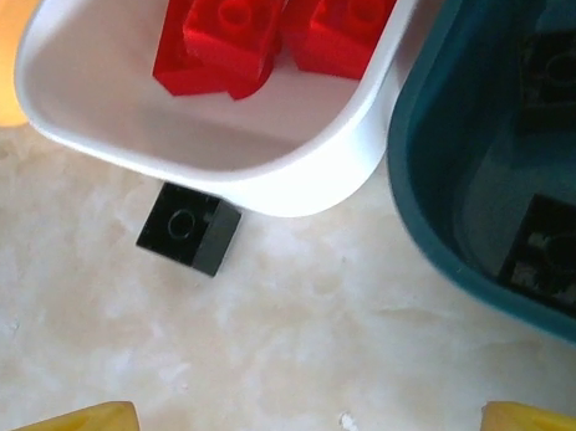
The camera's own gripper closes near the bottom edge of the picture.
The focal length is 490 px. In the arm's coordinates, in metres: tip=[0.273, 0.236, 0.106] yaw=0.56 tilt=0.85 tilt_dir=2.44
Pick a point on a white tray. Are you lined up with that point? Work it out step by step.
White tray: pixel (283, 180)
Where the gripper would land if lowered vertically: (395, 421)
Error right in the picture ~ -0.021 m
Error up in the picture ~ 0.073 m
Picture right, in the arm's axes = (cos(yaw), sin(yaw)) = (cos(0.56), sin(0.56)) = (0.847, 0.531)
Picture up, in the arm's axes = (-sin(yaw), cos(yaw)) = (-0.531, 0.847)
Move = error right * picture right + error up * picture up = -0.021 * (0.847, 0.531) + 0.073 * (-0.531, 0.847) = (-0.057, 0.051) m
New position = tip + move = (0.273, 0.236) + (-0.057, 0.051) = (0.216, 0.287) m
Length of the move = sqrt((-0.057)**2 + 0.051**2) = 0.076 m
Lined up (within 0.02 m)? 0.076 >= 0.02, so no
